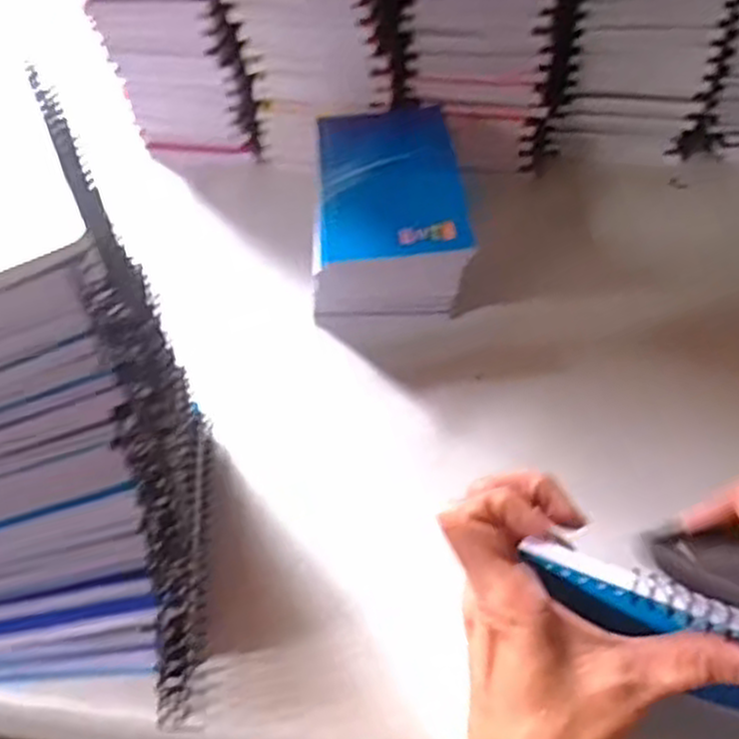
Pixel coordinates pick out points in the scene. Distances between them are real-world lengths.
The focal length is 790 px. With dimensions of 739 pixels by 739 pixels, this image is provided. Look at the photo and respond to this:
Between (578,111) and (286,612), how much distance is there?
367 mm

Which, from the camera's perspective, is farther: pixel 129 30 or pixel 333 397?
pixel 129 30

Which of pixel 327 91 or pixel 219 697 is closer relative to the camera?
pixel 219 697

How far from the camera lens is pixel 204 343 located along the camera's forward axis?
46.1 centimetres

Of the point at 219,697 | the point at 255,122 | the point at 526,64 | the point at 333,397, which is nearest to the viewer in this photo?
the point at 219,697

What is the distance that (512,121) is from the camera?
0.51m

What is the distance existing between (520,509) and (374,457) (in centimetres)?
12.9

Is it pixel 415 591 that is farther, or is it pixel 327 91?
pixel 327 91

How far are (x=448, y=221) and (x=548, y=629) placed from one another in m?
0.23

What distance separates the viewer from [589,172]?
531mm

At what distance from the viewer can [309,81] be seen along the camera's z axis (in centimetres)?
50.9

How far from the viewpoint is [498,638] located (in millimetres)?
285

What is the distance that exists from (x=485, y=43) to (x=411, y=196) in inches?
4.48

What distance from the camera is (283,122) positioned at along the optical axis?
0.54 meters

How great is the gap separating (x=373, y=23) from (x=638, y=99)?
175 mm

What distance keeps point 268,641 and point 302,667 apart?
0.02m

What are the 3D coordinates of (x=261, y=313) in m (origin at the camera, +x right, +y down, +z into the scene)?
(-0.065, -0.034, 0.478)

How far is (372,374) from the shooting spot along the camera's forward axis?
441 millimetres

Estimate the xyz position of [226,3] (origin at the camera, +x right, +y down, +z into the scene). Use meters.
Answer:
(-0.086, -0.220, 0.476)

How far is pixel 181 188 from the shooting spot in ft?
1.81

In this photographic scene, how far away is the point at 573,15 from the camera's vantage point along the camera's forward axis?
472 millimetres

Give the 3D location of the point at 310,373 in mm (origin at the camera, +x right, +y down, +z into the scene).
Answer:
(-34, 3, 447)

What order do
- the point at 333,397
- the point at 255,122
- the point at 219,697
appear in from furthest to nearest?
the point at 255,122 > the point at 333,397 > the point at 219,697
